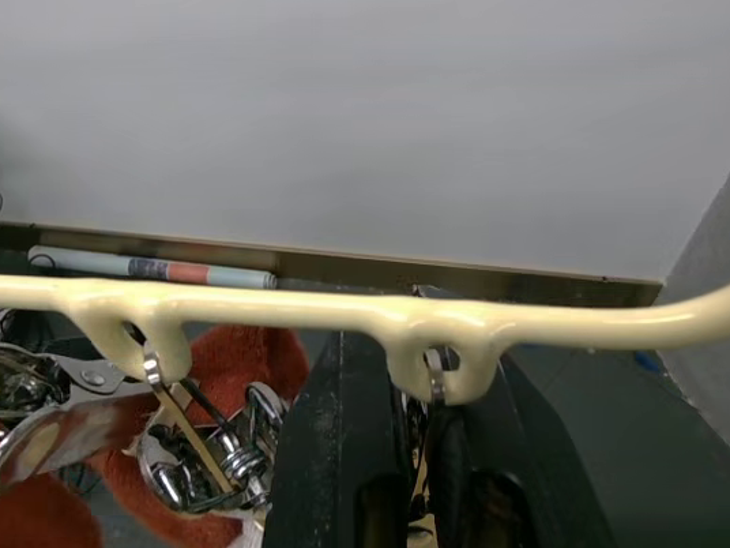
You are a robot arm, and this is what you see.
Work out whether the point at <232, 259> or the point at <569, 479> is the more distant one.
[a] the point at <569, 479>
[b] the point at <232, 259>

b

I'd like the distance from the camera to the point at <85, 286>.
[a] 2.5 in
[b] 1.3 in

a

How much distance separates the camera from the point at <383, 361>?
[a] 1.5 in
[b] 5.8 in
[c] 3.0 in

c

